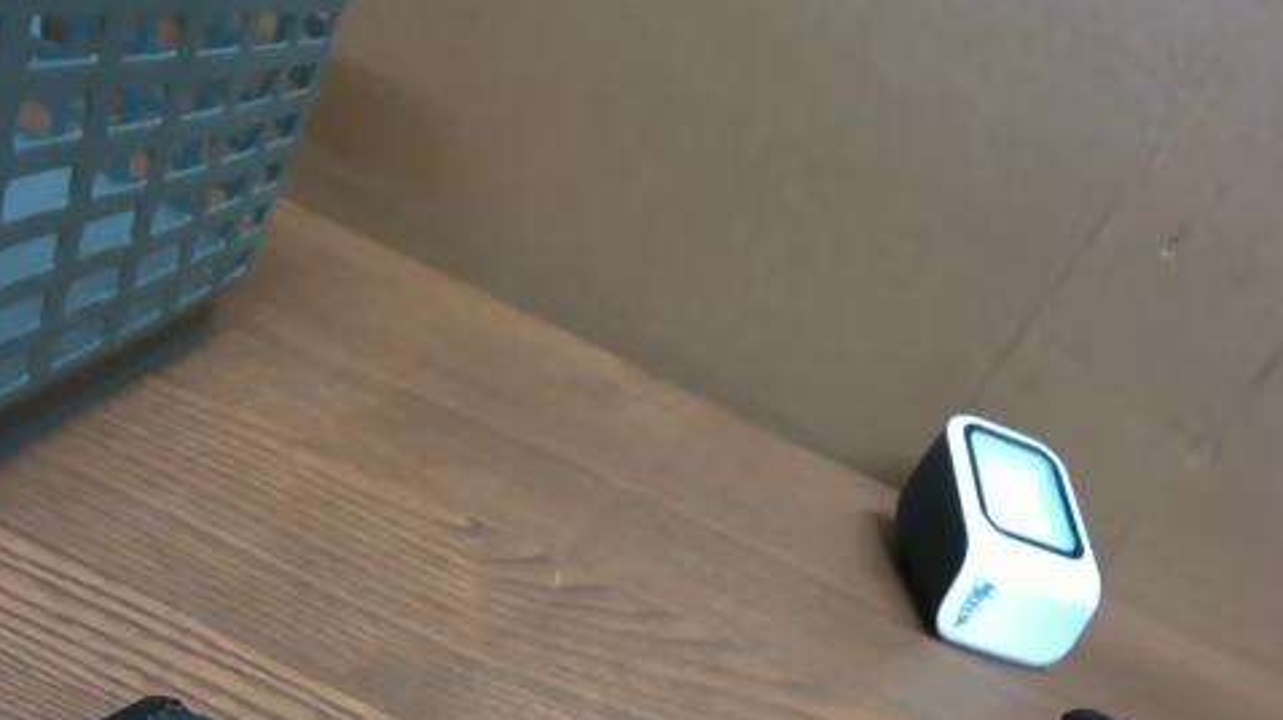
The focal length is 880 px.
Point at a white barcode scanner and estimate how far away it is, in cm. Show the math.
Location: (999, 560)
Edge pixels: (896, 507), (1100, 575)
Size in pixels = √((1100 − 896)² + (575 − 507)²) = 215 px
True size ≈ 12.0 cm
Depth = focal length × true size / size in pixels = 880 × 12.0 / 215 = 49.1 cm
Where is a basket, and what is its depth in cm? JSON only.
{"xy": [38, 106], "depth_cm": 24.0}
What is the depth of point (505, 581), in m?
0.38
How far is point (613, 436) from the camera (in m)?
0.53
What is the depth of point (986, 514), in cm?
48.2
